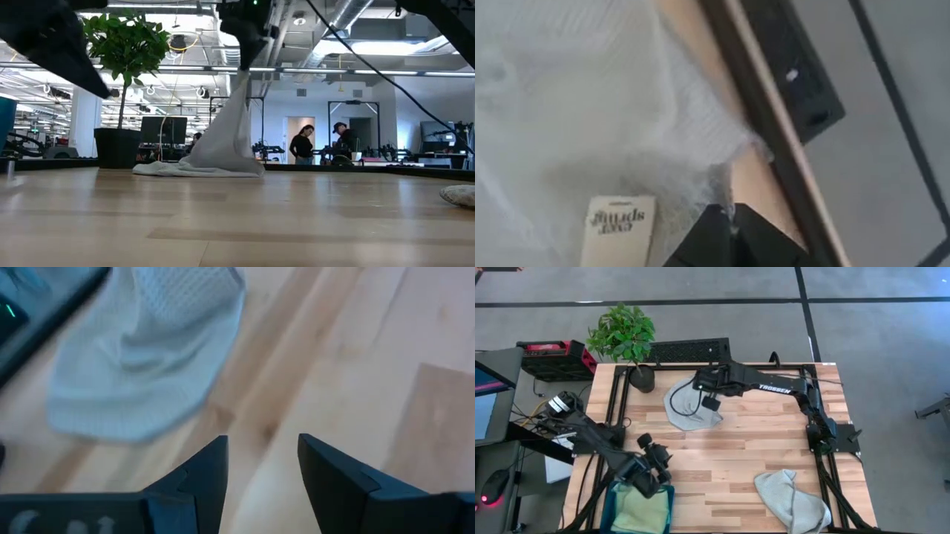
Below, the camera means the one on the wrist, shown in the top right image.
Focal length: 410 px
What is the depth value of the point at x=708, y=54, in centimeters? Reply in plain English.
The point at x=708, y=54 lies at roughly 39.9 centimeters from the camera.

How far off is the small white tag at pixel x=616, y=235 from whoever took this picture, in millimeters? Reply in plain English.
Along the camera's viewing axis, the small white tag at pixel x=616, y=235 is 320 millimeters out.

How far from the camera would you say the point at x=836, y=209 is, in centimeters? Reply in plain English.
The depth of the point at x=836, y=209 is 159.3 centimeters.

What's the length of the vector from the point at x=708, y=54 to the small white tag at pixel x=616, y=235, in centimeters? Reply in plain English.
From the point at x=708, y=54 to the small white tag at pixel x=616, y=235 it is 18.9 centimeters.

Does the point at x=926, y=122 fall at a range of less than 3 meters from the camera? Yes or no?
Yes

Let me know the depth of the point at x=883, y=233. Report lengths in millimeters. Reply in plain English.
The camera sees the point at x=883, y=233 at a depth of 1696 millimeters.

